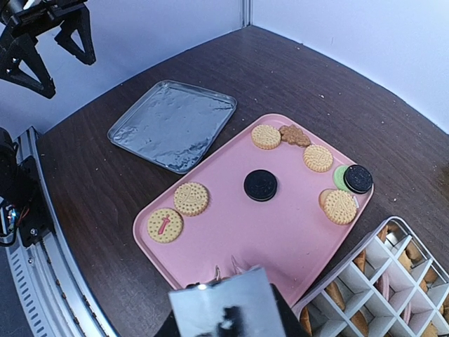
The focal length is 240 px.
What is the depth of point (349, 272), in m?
0.220
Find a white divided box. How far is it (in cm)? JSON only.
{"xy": [338, 268], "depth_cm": 22.7}
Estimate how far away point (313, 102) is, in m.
0.439
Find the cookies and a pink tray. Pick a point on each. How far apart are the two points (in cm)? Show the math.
Cookies: pixel (191, 199), depth ≈ 31.3 cm
Pink tray: pixel (295, 232), depth ≈ 29.1 cm
Gap in the image plane ≈ 14.1 cm
Depth gap = 31.3 − 29.1 = 2.2 cm
Distance = √(gap in the image plane² + depth gap²) = √(14.1² + 2.2²) = 14.3 cm
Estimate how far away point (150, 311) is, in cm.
23.9
